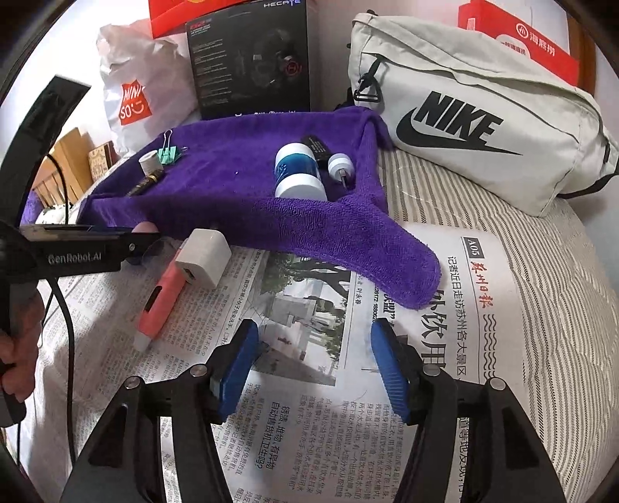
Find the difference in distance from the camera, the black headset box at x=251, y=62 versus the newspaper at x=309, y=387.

16.0 centimeters.

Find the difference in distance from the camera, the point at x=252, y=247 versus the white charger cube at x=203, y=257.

3.3 centimeters.

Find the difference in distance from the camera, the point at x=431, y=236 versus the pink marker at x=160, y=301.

3.5 centimeters.

